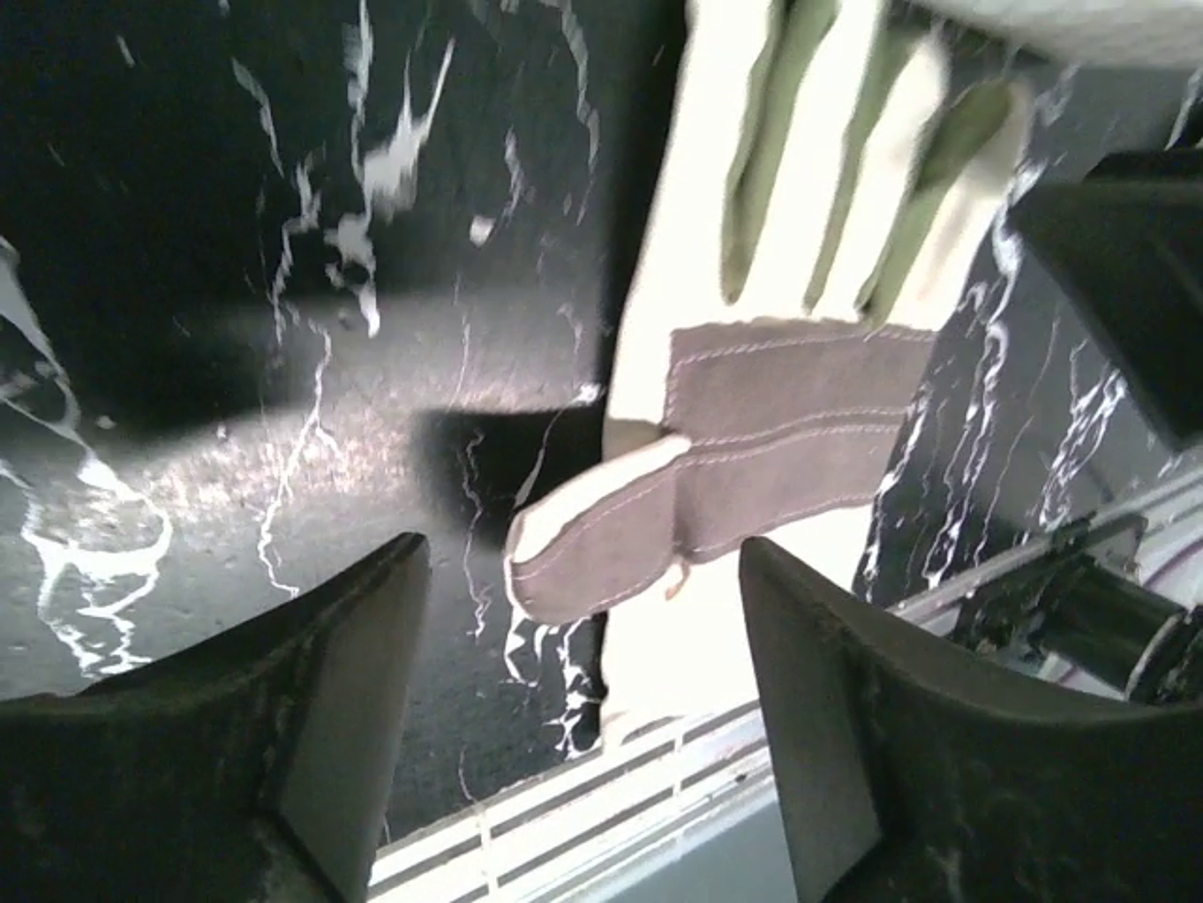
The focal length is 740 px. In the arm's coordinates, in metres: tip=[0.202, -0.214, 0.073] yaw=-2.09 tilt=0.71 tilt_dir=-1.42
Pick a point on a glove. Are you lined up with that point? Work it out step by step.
Glove: pixel (824, 207)
Spot straight below the gripper: (452, 441)
Offset right in the picture ≈ 0.112 m
Offset up in the picture ≈ 0.054 m
Picture right, in the arm's axes = (cos(yaw), sin(yaw)) = (cos(-2.09), sin(-2.09)) = (-0.496, -0.868)
Picture up, in the arm's axes = (-sin(yaw), cos(yaw)) = (0.868, -0.496)
Move = offset right × picture right + offset up × picture up = 0.112 × (-0.496, -0.868) + 0.054 × (0.868, -0.496) = (-0.009, -0.124) m
Goal = tip + move = (0.202, -0.214) + (-0.009, -0.124) = (0.193, -0.338) m
Distance to move = √((-0.009)² + (-0.124)²) = 0.124 m
Lined up (within 0.02 m)? 0.124 ≥ 0.02, so no
